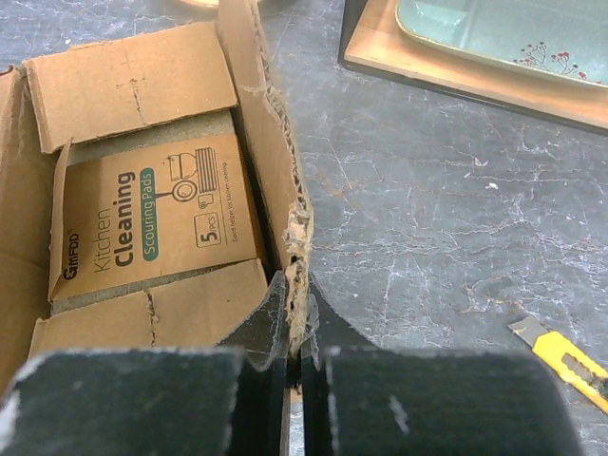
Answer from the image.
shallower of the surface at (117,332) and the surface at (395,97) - The surface at (117,332)
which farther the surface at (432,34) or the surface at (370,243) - The surface at (432,34)
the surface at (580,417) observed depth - 0.248 metres
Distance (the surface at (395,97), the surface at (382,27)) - 0.081 metres
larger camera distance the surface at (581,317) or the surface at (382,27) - The surface at (382,27)
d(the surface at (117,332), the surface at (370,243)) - 0.198 metres
